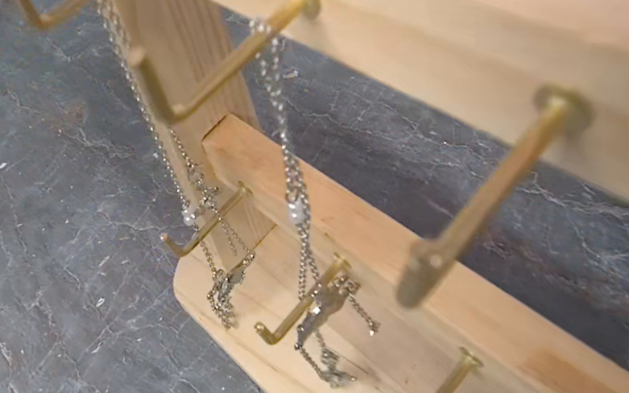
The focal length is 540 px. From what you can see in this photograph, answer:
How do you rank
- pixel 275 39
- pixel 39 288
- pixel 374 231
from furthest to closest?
pixel 39 288 → pixel 374 231 → pixel 275 39

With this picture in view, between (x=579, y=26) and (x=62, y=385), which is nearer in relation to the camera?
(x=579, y=26)

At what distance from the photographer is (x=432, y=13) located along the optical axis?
0.081 m

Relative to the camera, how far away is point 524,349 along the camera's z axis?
0.491 feet

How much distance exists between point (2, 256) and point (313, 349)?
0.605ft

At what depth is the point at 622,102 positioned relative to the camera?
0.072 meters

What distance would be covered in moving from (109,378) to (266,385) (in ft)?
0.249

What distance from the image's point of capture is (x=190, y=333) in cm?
25.0

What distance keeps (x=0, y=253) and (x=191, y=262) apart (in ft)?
0.400

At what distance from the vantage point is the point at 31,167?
0.313 m

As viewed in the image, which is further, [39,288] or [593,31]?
[39,288]

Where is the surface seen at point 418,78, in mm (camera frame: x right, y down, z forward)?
(15, -17, 91)

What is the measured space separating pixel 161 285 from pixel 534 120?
219 mm

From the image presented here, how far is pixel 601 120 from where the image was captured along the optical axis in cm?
7.6

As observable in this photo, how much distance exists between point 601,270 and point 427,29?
0.201 m

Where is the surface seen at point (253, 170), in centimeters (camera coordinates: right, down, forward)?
(-2.1, -0.8, 17.8)

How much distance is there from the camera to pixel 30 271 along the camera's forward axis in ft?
0.897

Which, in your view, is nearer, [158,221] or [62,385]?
[62,385]

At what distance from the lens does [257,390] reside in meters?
0.235

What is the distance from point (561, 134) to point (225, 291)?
0.179 metres

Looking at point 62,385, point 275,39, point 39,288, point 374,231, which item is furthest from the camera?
point 39,288

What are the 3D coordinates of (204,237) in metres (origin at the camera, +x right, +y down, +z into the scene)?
(-0.039, 0.013, 0.184)

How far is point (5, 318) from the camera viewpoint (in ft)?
0.853
